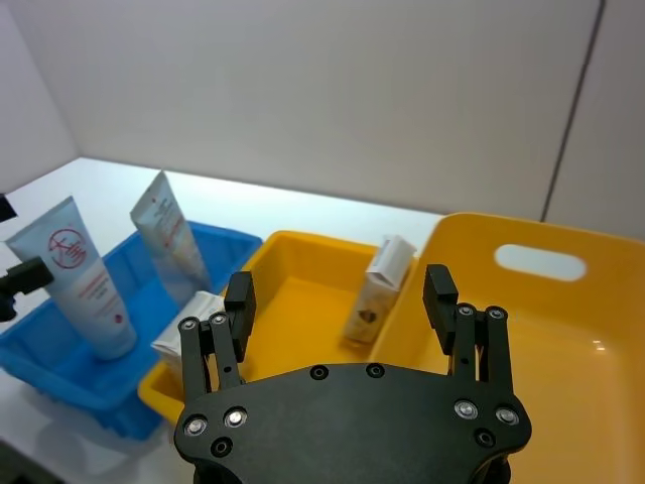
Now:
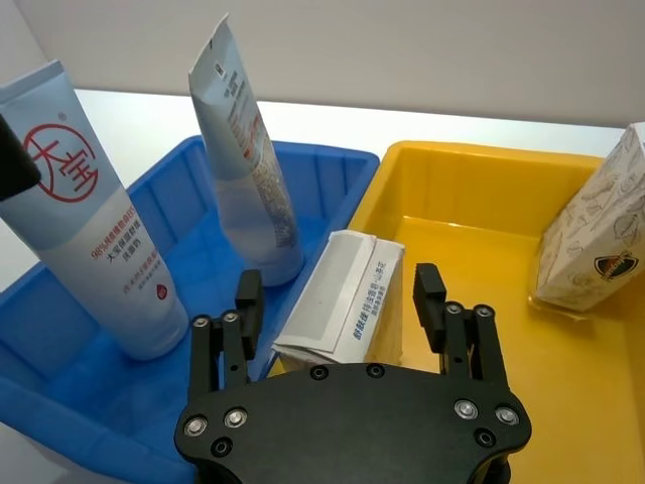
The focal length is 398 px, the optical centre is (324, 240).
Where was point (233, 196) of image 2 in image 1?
[162, 265]
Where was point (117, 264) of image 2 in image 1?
[92, 302]
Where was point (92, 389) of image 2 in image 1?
[72, 376]
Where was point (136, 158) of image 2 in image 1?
[124, 221]
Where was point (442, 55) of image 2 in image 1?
[340, 161]
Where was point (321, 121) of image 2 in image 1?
[259, 200]
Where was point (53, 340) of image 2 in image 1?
[53, 345]
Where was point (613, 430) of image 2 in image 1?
hidden
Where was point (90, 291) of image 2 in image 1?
[76, 316]
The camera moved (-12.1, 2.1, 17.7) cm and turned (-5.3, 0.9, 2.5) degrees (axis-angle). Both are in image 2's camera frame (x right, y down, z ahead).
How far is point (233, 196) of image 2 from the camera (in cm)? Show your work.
In image 1: (162, 265)
Lens distortion: small
With the camera's turn undone = (162, 265) rotated by (5.3, -0.9, -2.5) degrees = (156, 235)
Shift in x = 156 − 233 = -77 px
Pixels from centre = 156 − 324 = -168 px
Depth = (focal length × move right − pixels from centre × move ahead) / shift = (398 × (-12.1) − (-168) × 17.7) / (-77) = (-4815.8 − (-2973.6)) / (-77) = -1842.2 / (-77) = 23.9 cm
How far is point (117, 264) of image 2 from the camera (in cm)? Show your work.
In image 1: (92, 302)
Lens distortion: small
With the camera's turn undone = (92, 302) rotated by (5.3, -0.9, -2.5) degrees = (88, 275)
Shift in x = 88 − 117 = -29 px
Pixels from centre = 88 − 324 = -236 px
Depth = (focal length × move right − pixels from centre × move ahead) / shift = (398 × (-12.1) − (-236) × 17.7) / (-29) = (-4815.8 − (-4177.2)) / (-29) = -638.6 / (-29) = 22.0 cm
